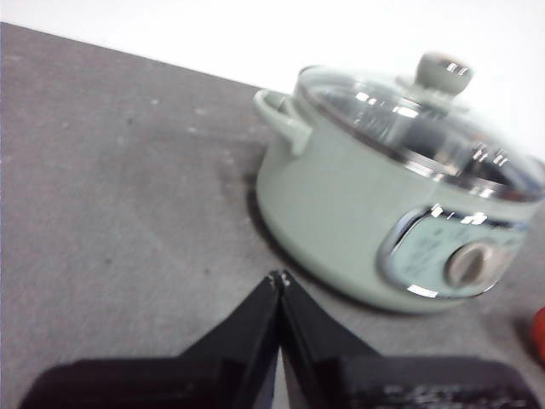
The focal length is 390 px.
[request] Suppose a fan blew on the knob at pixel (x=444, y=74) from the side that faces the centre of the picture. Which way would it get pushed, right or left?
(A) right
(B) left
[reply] A
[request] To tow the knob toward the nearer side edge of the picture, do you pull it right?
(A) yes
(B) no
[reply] A
